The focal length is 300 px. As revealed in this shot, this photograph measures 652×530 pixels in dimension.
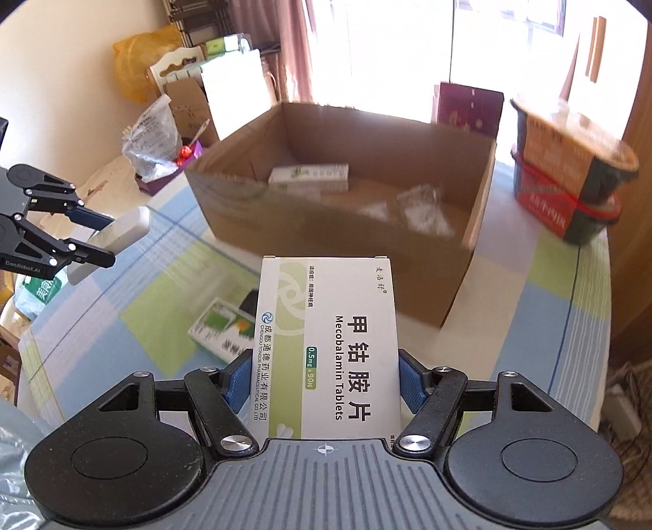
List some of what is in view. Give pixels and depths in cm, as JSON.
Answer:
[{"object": "white tablet box", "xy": [326, 347], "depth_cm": 11.9}, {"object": "cardboard box", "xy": [326, 249], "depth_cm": 29.9}]

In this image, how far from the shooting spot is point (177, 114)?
3.472ft

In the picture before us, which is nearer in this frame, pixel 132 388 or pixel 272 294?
pixel 132 388

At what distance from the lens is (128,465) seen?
0.04 m

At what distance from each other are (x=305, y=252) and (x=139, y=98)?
1490 millimetres

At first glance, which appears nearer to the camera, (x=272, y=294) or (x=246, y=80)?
(x=272, y=294)

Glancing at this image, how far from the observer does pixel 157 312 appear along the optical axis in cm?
35.5

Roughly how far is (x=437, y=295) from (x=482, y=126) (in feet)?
0.98

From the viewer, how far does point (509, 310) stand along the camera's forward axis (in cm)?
30.7

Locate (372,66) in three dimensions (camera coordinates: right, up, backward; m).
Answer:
(0.263, 1.210, -1.387)

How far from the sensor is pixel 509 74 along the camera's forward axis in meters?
1.00

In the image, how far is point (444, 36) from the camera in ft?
3.40

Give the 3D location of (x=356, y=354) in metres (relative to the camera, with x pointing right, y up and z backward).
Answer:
(0.012, -0.028, -0.117)

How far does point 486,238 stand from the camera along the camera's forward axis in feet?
1.22

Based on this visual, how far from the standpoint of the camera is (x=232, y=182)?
29.2cm

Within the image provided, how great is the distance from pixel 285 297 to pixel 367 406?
5.6 cm

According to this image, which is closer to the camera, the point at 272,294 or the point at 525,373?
the point at 272,294

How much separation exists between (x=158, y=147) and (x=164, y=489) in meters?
1.30
